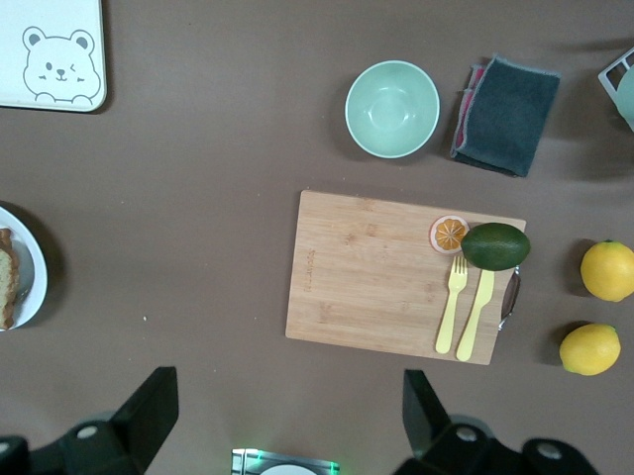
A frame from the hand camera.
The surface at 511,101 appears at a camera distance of 51.0 centimeters.
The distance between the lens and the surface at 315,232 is 57.3 centimeters.
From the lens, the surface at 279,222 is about 58.8 centimeters away.
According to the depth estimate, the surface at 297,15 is 52.0 centimeters from the camera.
